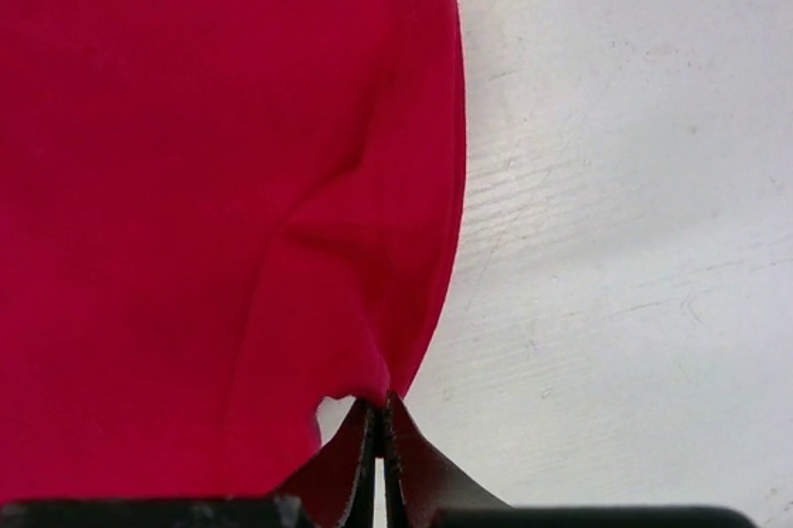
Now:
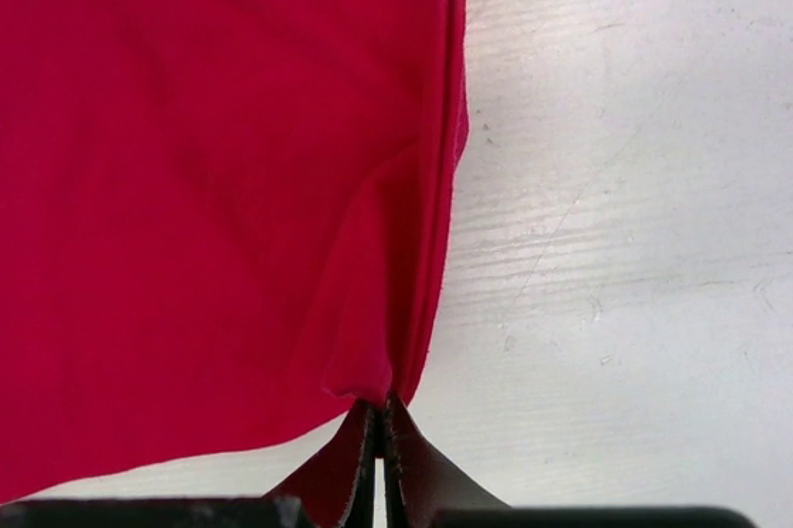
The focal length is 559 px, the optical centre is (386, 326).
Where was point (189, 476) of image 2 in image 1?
out of view
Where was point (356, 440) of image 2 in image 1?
on the gripper
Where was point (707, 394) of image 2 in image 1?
[648, 407]
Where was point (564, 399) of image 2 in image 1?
[511, 435]
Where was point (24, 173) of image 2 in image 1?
out of view
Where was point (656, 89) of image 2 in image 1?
[561, 131]
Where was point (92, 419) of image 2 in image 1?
out of view
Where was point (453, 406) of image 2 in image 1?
hidden
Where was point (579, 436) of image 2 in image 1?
[531, 465]
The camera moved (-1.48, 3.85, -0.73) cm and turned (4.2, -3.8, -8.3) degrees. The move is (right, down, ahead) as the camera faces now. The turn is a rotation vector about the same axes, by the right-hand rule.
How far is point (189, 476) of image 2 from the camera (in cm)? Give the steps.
Same point in image 1: out of view, so can't triangulate
Depth by eye ≈ 23.6 cm
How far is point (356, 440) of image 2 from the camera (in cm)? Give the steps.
Same point in image 1: it moves with the camera, so can't triangulate
Depth by eye ≈ 10.8 cm
